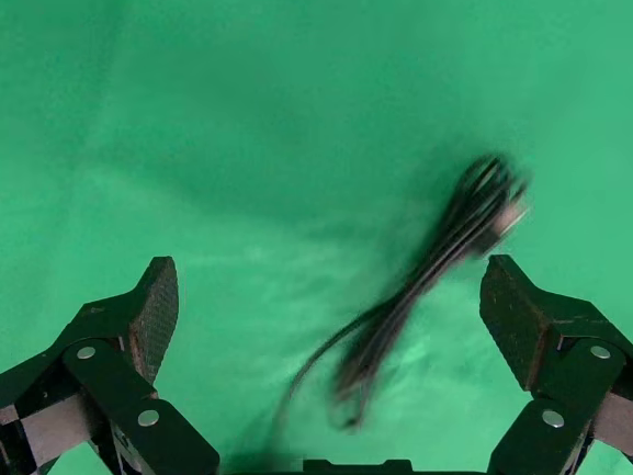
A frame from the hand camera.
Estimate how far from the lens the point at (371, 138) is.
1. 9.4 in
2. 20.6 in
-> 1
Estimate how far from the lens the point at (580, 232) is.
1. 22.9 in
2. 49.5 in
3. 106.9 in
4. 10.6 in
-> 4
Estimate how far from the lens the point at (223, 262) is.
1. 5.1 in
2. 9.1 in
3. 16.2 in
4. 28.8 in
-> 2
